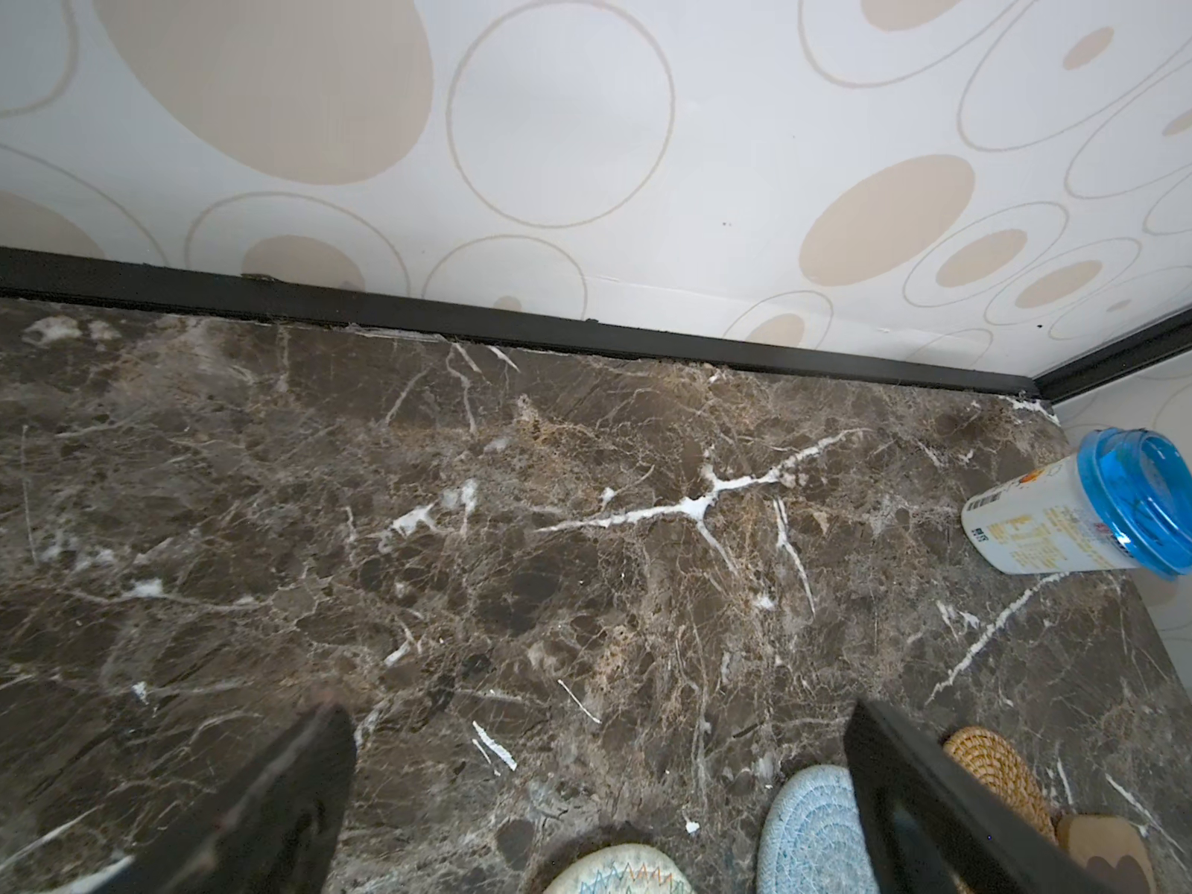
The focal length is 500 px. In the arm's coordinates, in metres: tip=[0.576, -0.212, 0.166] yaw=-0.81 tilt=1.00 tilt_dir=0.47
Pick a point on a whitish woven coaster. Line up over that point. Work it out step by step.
Whitish woven coaster: at (635, 861)
Going straight down, the gripper lands at: (463, 722)
Offset right in the picture ≈ 0.078 m
Offset up in the picture ≈ -0.051 m
Picture right, in the arm's axes = (cos(yaw), sin(yaw)) = (cos(-0.81), sin(-0.81)) = (0.689, -0.724)
Picture up, in the arm's axes = (-sin(yaw), cos(yaw)) = (0.724, 0.689)
Move = offset right * picture right + offset up * picture up = 0.078 * (0.689, -0.724) + (-0.051) * (0.724, 0.689) = (0.017, -0.092) m
Goal = tip + move = (0.576, -0.212) + (0.017, -0.092) = (0.593, -0.304) m
Length of the move = sqrt(0.017^2 + (-0.092)^2) = 0.094 m
Lined up before moving (within 0.02 m)? 0.094 >= 0.02, so no
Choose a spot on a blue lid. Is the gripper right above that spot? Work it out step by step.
Blue lid: at (1137, 479)
Going straight down, the gripper lands at: (463, 722)
Offset right in the picture ≈ 0.382 m
Offset up in the picture ≈ 0.126 m
Picture right, in the arm's axes = (cos(yaw), sin(yaw)) = (cos(-0.81), sin(-0.81)) = (0.689, -0.724)
Picture up, in the arm's axes = (-sin(yaw), cos(yaw)) = (0.724, 0.689)
Move = offset right * picture right + offset up * picture up = 0.382 * (0.689, -0.724) + 0.126 * (0.724, 0.689) = (0.354, -0.190) m
Goal = tip + move = (0.576, -0.212) + (0.354, -0.190) = (0.930, -0.402) m
Length of the move = sqrt(0.354^2 + (-0.190)^2) = 0.402 m
Lined up (within 0.02 m)? 0.402 >= 0.02, so no
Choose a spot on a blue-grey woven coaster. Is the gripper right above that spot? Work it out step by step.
Blue-grey woven coaster: at (813, 858)
Going straight down, the gripper lands at: (463, 722)
Offset right in the picture ≈ 0.178 m
Offset up in the picture ≈ -0.058 m
Picture right, in the arm's axes = (cos(yaw), sin(yaw)) = (cos(-0.81), sin(-0.81)) = (0.689, -0.724)
Picture up, in the arm's axes = (-sin(yaw), cos(yaw)) = (0.724, 0.689)
Move = offset right * picture right + offset up * picture up = 0.178 * (0.689, -0.724) + (-0.058) * (0.724, 0.689) = (0.081, -0.169) m
Goal = tip + move = (0.576, -0.212) + (0.081, -0.169) = (0.657, -0.381) m
Length of the move = sqrt(0.081^2 + (-0.169)^2) = 0.187 m
Lined up (within 0.02 m)? 0.187 >= 0.02, so no
